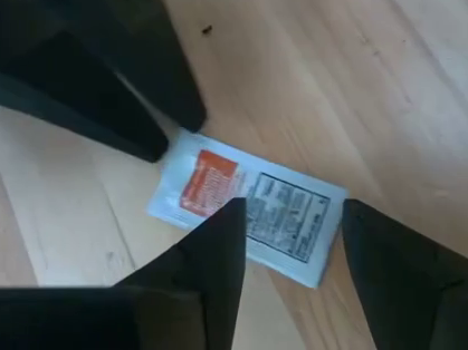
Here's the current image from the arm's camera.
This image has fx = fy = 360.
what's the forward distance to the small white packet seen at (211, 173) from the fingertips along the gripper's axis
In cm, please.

About 1.7 centimetres

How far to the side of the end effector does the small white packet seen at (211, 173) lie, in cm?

Left: 2.7 centimetres

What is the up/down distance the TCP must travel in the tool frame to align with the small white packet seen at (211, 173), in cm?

Up: 0.4 centimetres

